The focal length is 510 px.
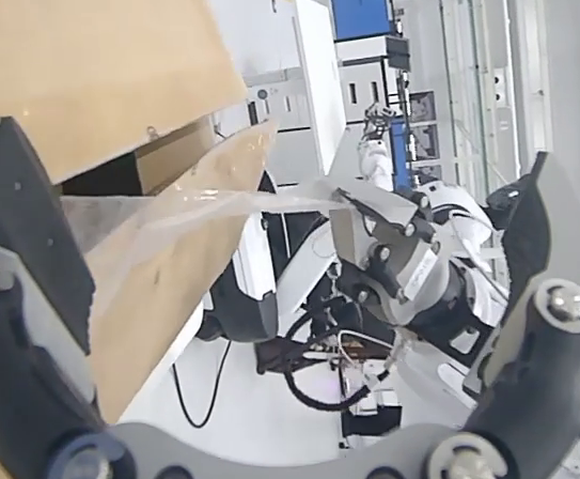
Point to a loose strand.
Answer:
(226, 203)

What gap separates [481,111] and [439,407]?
687.8 centimetres

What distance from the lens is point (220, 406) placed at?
247.9 centimetres

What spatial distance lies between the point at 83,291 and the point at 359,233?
23.0 centimetres

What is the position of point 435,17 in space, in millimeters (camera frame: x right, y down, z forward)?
(1917, -2869, 6290)

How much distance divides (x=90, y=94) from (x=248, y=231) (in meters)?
1.749

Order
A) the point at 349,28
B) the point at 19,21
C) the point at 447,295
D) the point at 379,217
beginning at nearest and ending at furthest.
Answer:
the point at 19,21 → the point at 379,217 → the point at 447,295 → the point at 349,28

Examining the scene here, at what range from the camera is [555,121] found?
6.104 m

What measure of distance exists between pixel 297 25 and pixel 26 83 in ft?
4.746

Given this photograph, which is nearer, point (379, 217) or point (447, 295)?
point (379, 217)

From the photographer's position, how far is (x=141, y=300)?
0.898ft

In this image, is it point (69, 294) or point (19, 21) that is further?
point (19, 21)

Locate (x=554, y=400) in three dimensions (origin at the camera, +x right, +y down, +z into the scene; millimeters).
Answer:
(37, 22, 76)

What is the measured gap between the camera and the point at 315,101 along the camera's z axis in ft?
5.223

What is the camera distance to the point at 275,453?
10.598 feet

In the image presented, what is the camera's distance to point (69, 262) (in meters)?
0.102

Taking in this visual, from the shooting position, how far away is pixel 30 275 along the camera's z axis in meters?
0.086

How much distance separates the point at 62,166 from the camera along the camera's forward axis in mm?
190
